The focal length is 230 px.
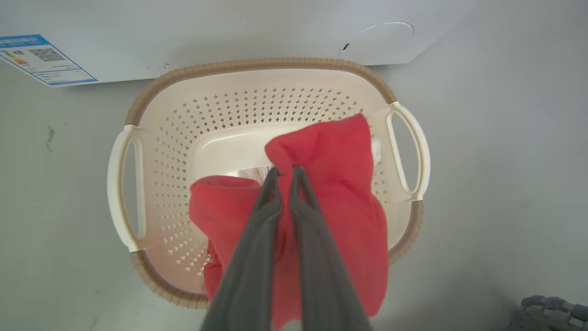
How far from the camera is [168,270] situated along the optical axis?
8.61 inches

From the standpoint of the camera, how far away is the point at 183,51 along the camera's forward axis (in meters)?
0.33

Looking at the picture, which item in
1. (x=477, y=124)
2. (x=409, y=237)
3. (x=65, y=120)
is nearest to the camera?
(x=409, y=237)

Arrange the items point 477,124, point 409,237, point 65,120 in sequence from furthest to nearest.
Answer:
1. point 477,124
2. point 65,120
3. point 409,237

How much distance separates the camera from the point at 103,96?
0.38 meters

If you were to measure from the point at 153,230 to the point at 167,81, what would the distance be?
156 mm

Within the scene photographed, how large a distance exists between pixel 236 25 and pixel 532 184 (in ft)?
2.13

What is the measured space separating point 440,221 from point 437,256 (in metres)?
0.06

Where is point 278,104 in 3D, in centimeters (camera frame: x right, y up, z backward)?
(-2.5, 9.4, -35.8)

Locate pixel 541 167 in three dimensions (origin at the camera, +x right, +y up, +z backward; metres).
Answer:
(0.540, -0.005, -0.493)

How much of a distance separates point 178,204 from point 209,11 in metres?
0.23

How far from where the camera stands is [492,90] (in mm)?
504

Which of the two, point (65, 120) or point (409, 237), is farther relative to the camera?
point (65, 120)

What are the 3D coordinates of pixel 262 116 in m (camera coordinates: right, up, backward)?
(-0.053, 0.081, -0.382)

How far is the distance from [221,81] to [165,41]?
4.06 inches

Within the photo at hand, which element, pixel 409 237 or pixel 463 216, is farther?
pixel 463 216

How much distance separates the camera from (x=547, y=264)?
465 mm

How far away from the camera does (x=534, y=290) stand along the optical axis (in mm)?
455

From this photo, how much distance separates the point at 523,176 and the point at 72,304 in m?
0.85

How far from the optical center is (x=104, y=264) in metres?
0.34

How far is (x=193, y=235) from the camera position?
289 millimetres

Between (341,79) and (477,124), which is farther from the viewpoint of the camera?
(477,124)

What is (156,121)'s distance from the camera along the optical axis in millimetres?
254
